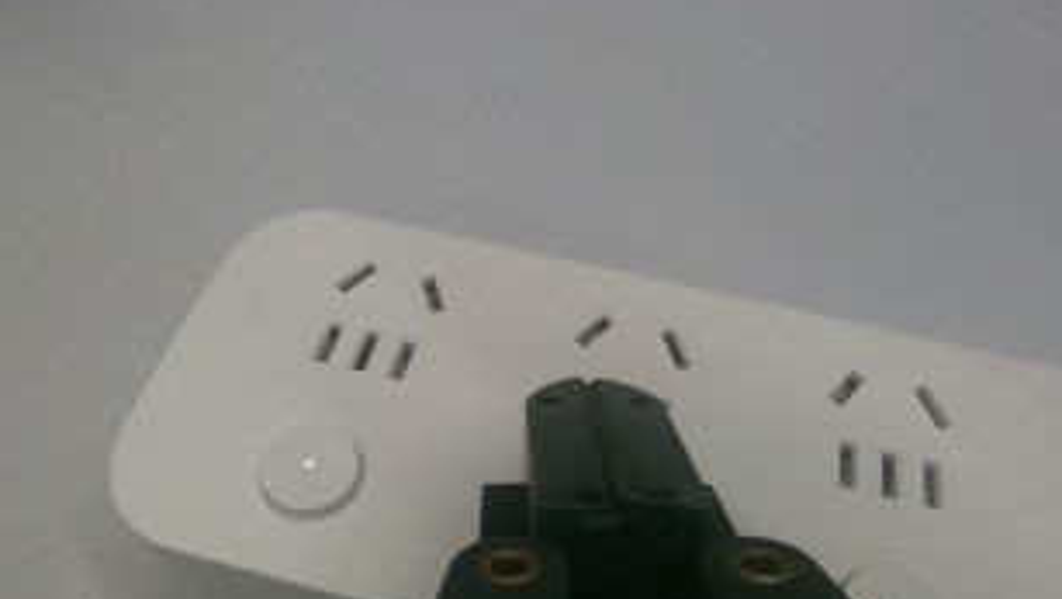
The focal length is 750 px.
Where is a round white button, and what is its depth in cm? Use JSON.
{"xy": [309, 469], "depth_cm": 11.3}
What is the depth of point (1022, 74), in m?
0.227
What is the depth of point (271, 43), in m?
0.224
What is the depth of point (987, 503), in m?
0.115
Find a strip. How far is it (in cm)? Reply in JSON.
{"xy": [742, 451], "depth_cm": 11.9}
